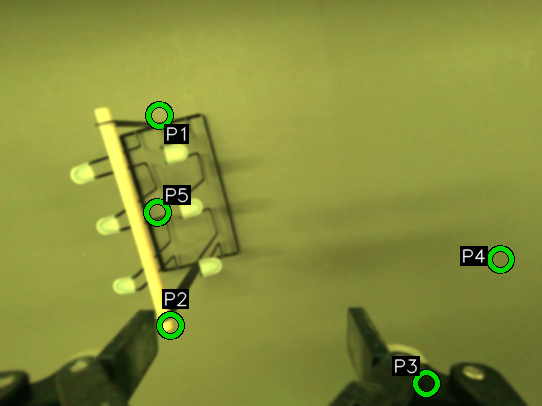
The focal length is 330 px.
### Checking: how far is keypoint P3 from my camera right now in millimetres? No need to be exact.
100 mm.

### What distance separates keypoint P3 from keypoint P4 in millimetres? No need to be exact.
542 mm.

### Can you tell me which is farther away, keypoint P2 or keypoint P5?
Keypoint P5.

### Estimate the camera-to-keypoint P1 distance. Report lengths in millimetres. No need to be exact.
491 mm.

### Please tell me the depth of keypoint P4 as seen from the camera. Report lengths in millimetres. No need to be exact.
533 mm.

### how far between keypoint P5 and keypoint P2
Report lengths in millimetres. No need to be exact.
210 mm.

